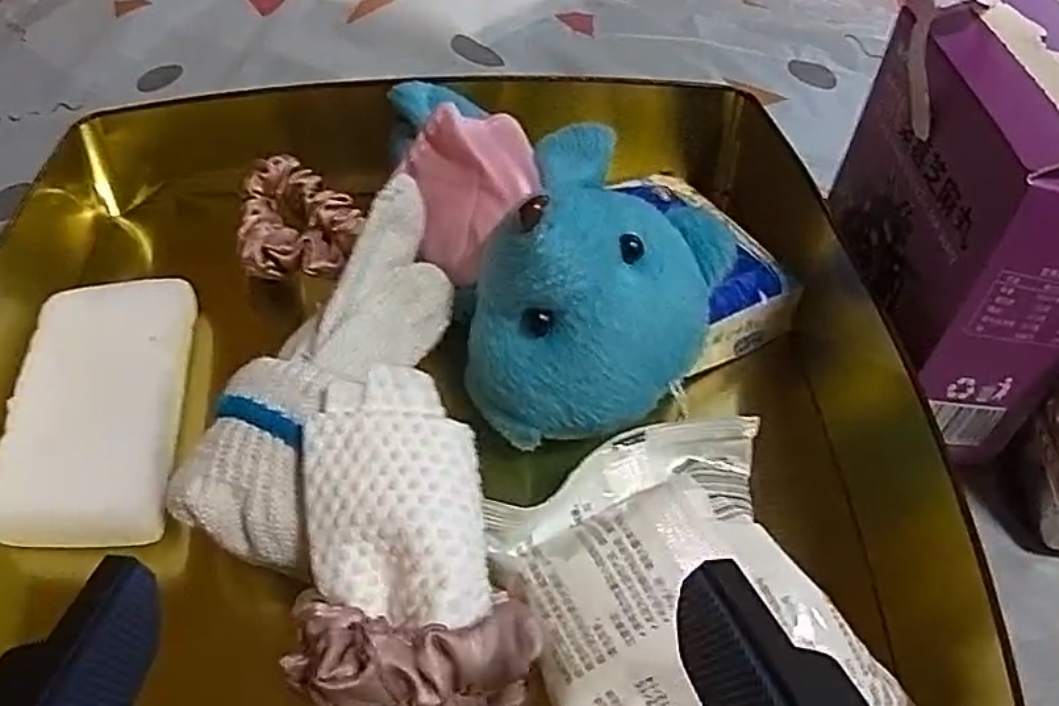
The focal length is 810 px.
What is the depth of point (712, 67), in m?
0.410
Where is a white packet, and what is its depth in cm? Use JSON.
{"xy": [601, 587], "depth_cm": 17.8}
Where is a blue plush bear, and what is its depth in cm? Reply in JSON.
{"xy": [587, 301], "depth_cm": 20.4}
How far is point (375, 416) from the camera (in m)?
0.194
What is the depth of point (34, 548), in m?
0.227
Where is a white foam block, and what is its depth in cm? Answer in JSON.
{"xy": [82, 462], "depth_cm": 22.6}
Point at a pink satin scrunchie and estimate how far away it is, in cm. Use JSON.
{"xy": [462, 681], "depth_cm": 15.8}
